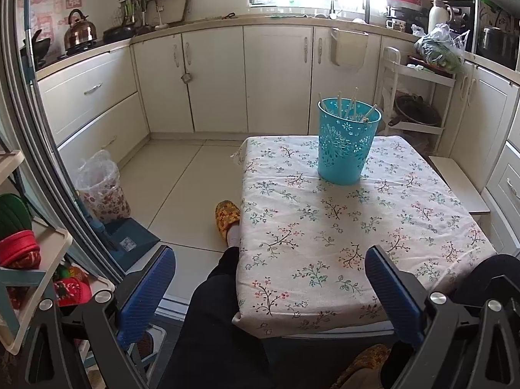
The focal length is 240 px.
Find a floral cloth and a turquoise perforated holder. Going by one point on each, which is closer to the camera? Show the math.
Floral cloth: pixel (327, 239), depth ≈ 37.9 cm
Turquoise perforated holder: pixel (347, 141), depth ≈ 42.2 cm
Comparison: 37.9 < 42.2
Closer: floral cloth
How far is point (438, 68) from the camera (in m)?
0.786
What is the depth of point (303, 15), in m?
1.332
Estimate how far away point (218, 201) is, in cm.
108.8
